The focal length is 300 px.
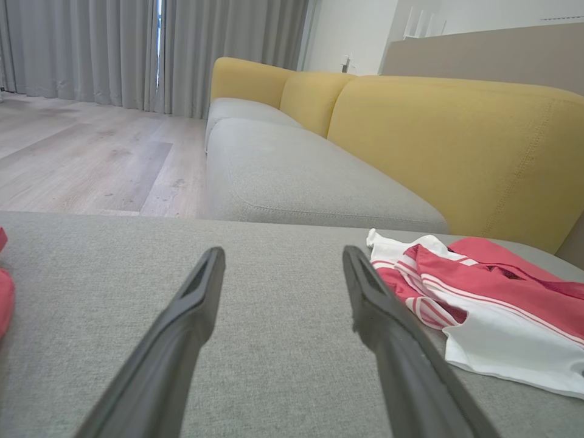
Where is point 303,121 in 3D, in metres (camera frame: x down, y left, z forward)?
(-0.630, -0.078, 1.969)

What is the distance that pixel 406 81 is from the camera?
43.82 inches

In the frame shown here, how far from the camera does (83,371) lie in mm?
166

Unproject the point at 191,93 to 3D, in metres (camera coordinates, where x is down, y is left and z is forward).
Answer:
(-1.362, 1.087, 3.248)

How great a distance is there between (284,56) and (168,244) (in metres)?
3.52

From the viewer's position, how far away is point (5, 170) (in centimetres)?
122.8

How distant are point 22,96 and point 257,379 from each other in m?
3.78

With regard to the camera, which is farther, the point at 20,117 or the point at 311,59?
the point at 311,59

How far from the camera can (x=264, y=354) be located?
0.667 ft

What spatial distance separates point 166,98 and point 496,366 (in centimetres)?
362.6

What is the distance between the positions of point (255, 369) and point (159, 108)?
3600 millimetres

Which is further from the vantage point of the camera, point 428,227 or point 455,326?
point 428,227

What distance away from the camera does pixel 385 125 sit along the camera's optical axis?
1133mm

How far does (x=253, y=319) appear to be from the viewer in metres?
0.23

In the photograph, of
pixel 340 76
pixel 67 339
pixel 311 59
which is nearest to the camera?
pixel 67 339

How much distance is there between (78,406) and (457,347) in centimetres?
26.4

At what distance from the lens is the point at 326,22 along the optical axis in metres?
2.63

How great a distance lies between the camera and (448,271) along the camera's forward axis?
0.30 metres

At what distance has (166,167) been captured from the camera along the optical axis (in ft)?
5.42

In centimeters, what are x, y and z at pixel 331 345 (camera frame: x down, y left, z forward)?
(9.6, -3.0, 22.1)

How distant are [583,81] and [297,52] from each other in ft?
9.91

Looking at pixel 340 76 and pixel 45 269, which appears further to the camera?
pixel 340 76

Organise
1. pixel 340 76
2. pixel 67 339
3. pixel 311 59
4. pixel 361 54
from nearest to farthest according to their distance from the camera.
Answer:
pixel 67 339 < pixel 340 76 < pixel 361 54 < pixel 311 59
